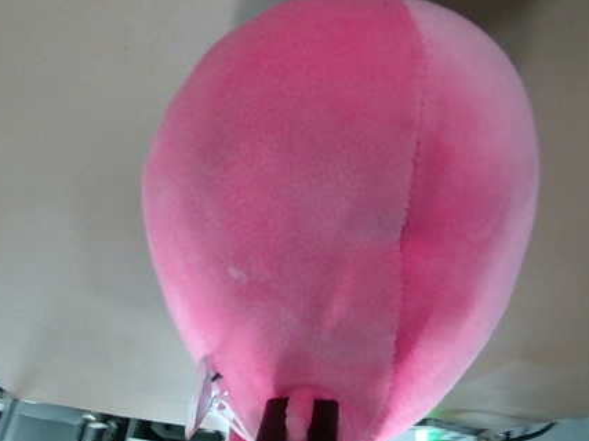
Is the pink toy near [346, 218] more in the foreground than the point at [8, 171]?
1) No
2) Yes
2
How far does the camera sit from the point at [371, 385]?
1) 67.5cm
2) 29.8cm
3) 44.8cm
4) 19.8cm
4
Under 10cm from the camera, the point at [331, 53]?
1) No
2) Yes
1
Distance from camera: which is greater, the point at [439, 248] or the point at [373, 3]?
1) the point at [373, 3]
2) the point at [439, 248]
1
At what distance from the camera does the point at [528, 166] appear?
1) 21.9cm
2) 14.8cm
1
